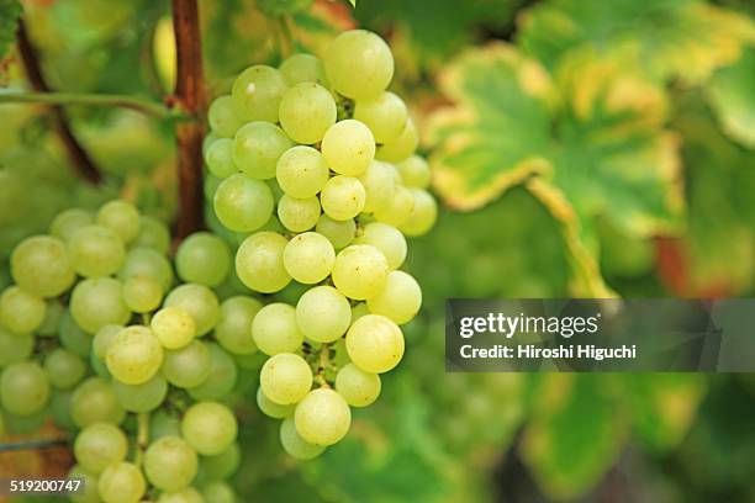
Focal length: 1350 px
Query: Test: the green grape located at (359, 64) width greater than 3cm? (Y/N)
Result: N
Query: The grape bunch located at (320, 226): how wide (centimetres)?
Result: about 5.4cm
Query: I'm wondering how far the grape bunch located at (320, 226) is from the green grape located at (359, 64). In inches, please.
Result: about 1.6in
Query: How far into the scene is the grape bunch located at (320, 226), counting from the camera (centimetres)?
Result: about 33.3cm
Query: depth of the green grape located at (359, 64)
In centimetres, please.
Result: about 33.5cm
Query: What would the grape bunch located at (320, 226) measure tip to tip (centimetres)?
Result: about 9.7cm
